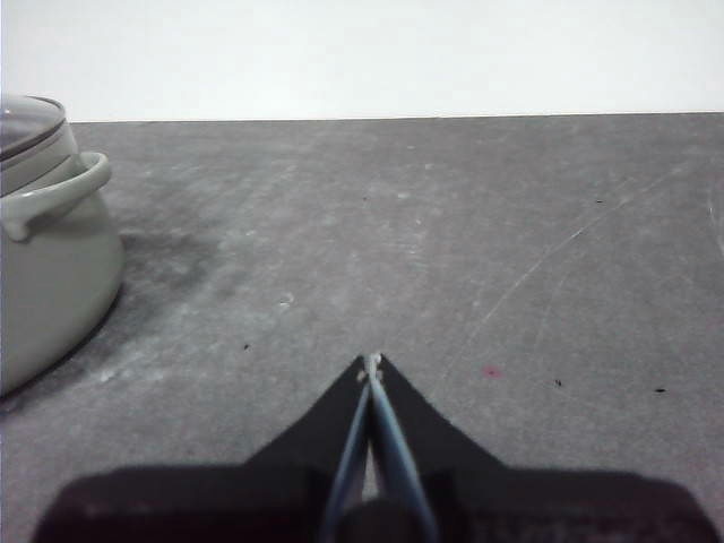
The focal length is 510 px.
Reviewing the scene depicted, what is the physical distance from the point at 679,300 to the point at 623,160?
0.26 metres

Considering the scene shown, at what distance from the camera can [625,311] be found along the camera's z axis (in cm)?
33.9

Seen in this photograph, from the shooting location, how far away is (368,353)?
32.5cm

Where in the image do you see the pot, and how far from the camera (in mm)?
(45,249), 294 mm

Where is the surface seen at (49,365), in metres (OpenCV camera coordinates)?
(-0.202, 0.060, 0.321)

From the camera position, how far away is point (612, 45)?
2.162ft

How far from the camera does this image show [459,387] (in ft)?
0.96

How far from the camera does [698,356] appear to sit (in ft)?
0.98

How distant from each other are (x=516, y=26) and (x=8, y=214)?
2.050ft

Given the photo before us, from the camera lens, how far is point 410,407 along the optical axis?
99 mm

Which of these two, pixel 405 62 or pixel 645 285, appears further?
pixel 405 62

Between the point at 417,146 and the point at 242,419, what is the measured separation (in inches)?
17.88

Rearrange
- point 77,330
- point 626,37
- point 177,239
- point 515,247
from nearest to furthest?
point 77,330
point 515,247
point 177,239
point 626,37

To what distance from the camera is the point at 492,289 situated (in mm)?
373

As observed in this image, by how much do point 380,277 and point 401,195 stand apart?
15.4 centimetres

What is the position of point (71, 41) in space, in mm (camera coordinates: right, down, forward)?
(-469, -359, 802)

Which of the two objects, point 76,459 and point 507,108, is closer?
point 76,459

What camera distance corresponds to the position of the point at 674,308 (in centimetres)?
33.8
